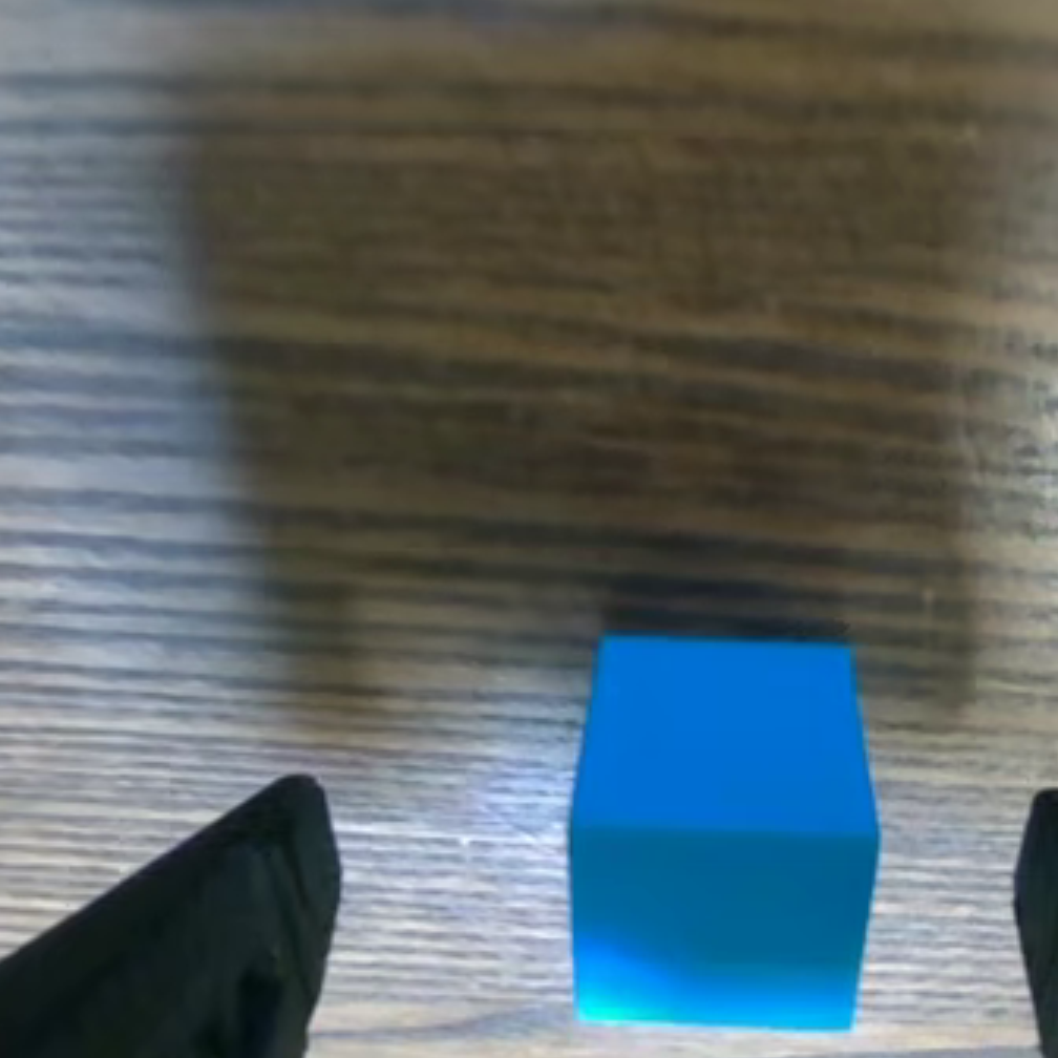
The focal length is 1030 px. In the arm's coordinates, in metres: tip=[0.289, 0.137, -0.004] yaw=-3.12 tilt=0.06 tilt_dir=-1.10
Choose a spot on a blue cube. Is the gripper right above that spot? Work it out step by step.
Blue cube: pixel (725, 798)
Spot straight below the gripper: (672, 844)
Error right in the image ≈ 0.004 m
Error up in the image ≈ 0.013 m
Image right, in the arm's axes = (cos(yaw), sin(yaw)) = (cos(-3.12), sin(-3.12)) = (-1.000, -0.022)
Image up, in the arm's axes = (-sin(yaw), cos(yaw)) = (0.022, -1.000)
Move = error right × image right + error up × image up = 0.004 × (-1.000, -0.022) + 0.013 × (0.022, -1.000) = (-0.004, -0.013) m
New position = tip + move = (0.289, 0.137) + (-0.004, -0.013) = (0.285, 0.124) m
Distance to move = √((-0.004)² + (-0.013)²) = 0.014 m
Lined up (within 0.02 m)? 0.014 < 0.02, so yes
